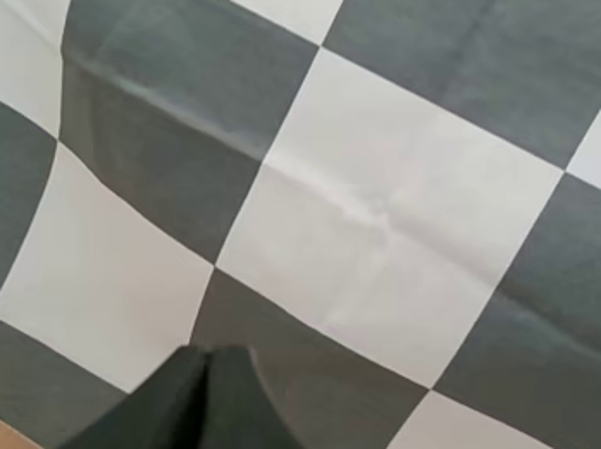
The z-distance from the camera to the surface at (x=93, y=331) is 50 cm.
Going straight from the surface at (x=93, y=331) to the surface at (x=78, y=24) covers 22 cm.
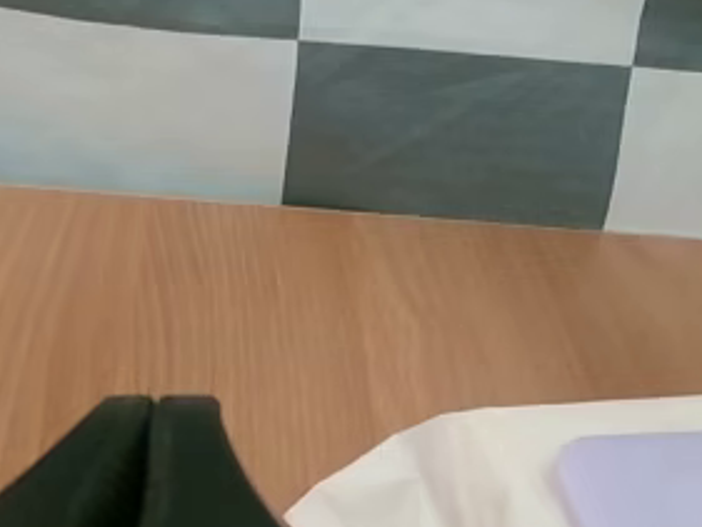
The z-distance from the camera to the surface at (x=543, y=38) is 44 cm.
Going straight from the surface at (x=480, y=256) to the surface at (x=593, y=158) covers 7 cm.
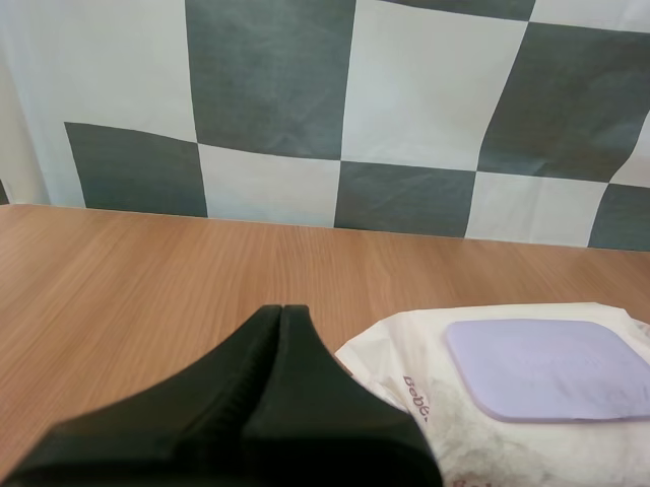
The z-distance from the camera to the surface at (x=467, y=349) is 21 cm.
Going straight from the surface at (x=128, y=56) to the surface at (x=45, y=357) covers 28 cm.
